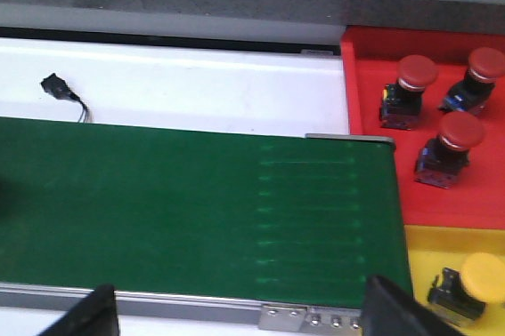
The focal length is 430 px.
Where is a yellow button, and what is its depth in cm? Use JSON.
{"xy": [487, 280], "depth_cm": 31.1}
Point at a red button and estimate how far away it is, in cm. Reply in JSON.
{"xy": [416, 68], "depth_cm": 41.2}
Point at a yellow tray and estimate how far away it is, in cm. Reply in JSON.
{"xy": [436, 248], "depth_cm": 40.0}
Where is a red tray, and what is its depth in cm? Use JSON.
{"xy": [487, 197], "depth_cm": 43.1}
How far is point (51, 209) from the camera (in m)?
0.351
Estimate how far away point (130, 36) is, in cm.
53.7
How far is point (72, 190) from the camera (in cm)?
36.0
